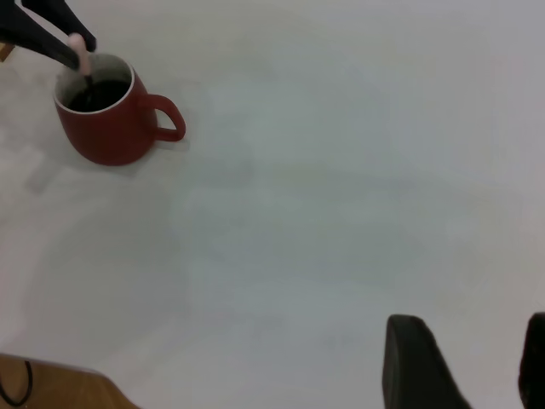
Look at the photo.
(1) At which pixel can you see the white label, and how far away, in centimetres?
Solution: The camera can't see the white label from here.
(2) distance camera the red cup
Answer in a sentence.
Solution: It's about 52.7 cm away.
